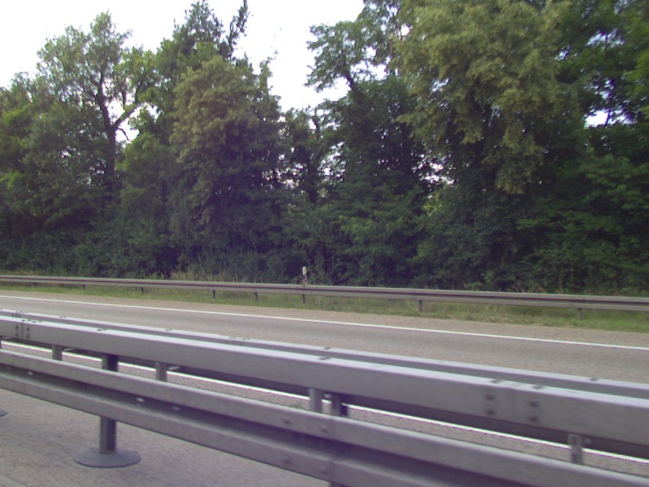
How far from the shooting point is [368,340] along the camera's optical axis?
1336 centimetres

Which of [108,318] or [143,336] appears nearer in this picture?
[143,336]

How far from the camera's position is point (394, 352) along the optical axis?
38.6 feet

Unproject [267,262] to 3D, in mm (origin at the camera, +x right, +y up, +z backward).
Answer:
(-2315, -740, -24096)

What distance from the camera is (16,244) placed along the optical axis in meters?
34.1

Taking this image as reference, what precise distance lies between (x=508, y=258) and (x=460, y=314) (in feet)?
11.5

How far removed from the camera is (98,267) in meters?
29.7

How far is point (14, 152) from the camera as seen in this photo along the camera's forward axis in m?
31.3

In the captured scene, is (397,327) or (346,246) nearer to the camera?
(397,327)

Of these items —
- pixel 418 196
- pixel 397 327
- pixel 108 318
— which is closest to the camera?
pixel 397 327

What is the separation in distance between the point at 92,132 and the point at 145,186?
33.5 feet

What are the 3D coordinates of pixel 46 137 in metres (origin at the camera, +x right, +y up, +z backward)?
(-14.14, 5.30, -29.29)

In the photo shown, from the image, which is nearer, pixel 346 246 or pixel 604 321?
pixel 604 321

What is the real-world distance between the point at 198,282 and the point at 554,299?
1422 centimetres

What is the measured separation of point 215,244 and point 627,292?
1421 centimetres

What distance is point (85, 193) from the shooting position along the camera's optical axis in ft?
101

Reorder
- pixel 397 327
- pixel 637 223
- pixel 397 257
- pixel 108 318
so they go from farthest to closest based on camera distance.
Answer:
1. pixel 397 257
2. pixel 637 223
3. pixel 108 318
4. pixel 397 327

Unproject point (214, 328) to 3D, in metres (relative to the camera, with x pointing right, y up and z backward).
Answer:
(-2.78, -2.09, -15.13)

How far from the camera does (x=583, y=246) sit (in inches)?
746

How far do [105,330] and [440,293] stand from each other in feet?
37.2

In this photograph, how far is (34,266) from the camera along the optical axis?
32.3 metres

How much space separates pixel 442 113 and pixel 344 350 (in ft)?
31.0

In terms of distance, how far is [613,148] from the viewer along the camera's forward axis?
18618 mm
